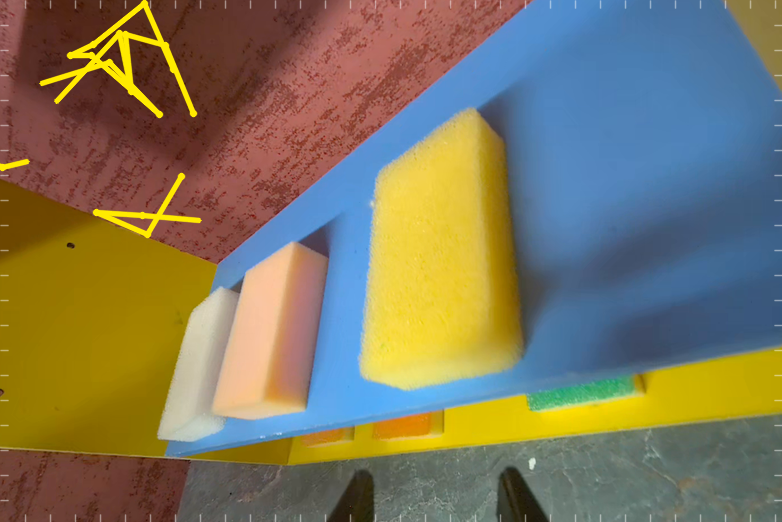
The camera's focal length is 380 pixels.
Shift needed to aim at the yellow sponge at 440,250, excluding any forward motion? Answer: Right 7 mm; up 25 mm
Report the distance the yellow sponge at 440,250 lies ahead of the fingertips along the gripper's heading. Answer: About 82 mm
